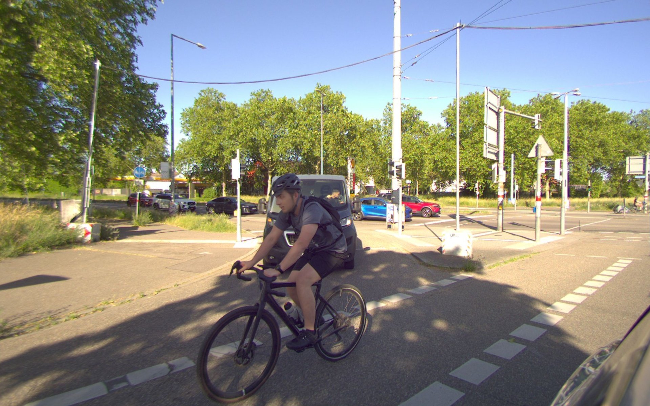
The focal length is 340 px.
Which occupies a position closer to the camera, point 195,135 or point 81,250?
point 81,250

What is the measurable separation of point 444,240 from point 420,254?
824mm

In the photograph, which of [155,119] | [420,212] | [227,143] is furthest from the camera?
[227,143]

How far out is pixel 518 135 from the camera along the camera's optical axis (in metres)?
50.1

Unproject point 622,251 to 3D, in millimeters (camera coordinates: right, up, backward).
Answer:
(8504, -1429, -9463)

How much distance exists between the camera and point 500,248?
10033 millimetres

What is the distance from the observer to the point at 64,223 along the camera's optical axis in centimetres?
1162

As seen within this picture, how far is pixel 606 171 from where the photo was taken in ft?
216

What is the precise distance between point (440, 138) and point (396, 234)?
55410 mm

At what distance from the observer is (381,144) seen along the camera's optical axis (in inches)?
1827

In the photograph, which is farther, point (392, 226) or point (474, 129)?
point (474, 129)

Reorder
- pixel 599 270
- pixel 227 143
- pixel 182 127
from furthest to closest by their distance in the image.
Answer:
1. pixel 182 127
2. pixel 227 143
3. pixel 599 270

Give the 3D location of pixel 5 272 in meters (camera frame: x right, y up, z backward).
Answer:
(-6.23, -1.39, -6.64)

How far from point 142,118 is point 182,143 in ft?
129

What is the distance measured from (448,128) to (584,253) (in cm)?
6205

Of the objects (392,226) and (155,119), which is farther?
(155,119)

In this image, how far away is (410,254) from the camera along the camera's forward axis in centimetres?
933

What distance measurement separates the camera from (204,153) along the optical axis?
52107 millimetres

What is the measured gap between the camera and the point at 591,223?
60.2ft

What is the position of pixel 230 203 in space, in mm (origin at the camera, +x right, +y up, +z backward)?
(-7403, -374, -27584)

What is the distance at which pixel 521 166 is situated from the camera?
51610mm

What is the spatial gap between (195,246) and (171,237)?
10.0ft

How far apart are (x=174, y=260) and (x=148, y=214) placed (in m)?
15.1
